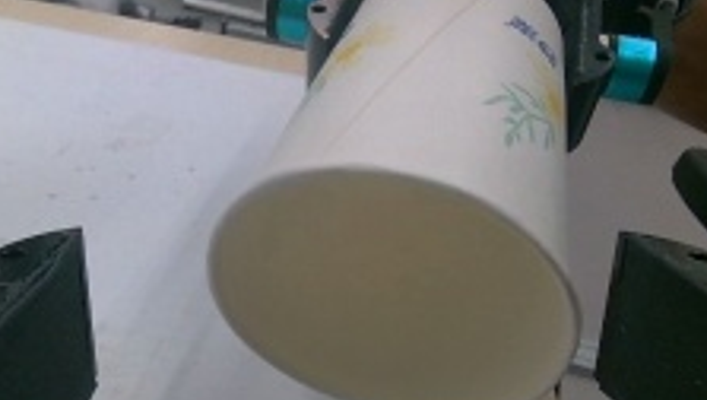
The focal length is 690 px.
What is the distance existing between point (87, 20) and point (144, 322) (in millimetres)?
368

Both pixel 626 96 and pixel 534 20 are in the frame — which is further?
pixel 626 96

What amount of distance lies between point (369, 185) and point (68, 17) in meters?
0.512

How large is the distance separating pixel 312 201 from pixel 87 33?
0.474m

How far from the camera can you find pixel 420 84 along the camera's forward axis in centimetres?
12.2

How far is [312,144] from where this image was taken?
11.1 cm

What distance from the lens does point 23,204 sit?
0.308 meters

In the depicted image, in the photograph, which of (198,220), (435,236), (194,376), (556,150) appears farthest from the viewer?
(198,220)

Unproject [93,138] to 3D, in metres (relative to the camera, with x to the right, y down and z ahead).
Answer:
(-0.145, -0.034, 0.375)

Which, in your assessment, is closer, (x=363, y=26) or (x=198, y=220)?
(x=363, y=26)

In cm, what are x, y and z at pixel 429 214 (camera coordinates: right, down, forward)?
(1.1, 0.2, 10.4)

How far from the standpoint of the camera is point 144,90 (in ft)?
1.463

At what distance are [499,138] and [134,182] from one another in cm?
26.5

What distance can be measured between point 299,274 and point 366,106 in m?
0.030

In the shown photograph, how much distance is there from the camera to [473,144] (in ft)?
0.364

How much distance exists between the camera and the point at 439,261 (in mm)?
109

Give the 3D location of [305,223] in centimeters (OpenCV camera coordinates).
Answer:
(-0.8, 0.4, 11.0)

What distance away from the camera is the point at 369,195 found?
10.5 centimetres

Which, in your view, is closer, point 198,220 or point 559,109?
point 559,109

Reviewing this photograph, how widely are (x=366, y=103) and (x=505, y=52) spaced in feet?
0.112

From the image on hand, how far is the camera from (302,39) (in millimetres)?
187

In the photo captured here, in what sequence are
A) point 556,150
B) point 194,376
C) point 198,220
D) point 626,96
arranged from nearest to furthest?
point 556,150, point 626,96, point 194,376, point 198,220

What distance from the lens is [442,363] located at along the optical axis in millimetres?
119
